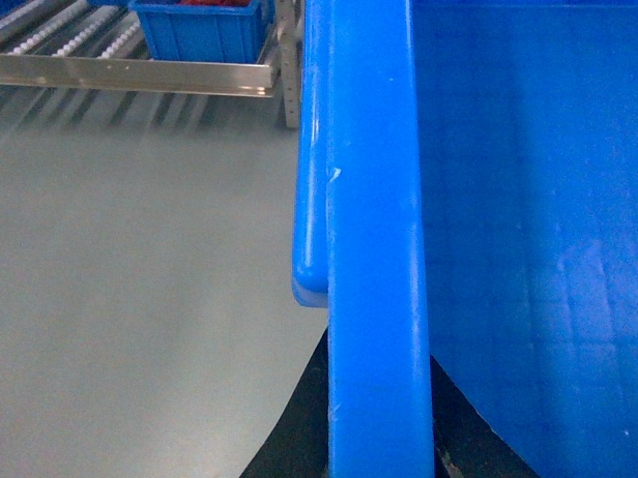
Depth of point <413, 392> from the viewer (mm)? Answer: Roughly 65 mm
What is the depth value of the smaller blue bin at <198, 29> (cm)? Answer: Roughly 124.5 cm
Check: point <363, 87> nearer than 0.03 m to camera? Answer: No
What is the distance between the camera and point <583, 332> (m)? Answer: Roughly 0.213 m
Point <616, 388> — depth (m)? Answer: Roughly 0.206 m
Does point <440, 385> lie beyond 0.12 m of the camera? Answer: No
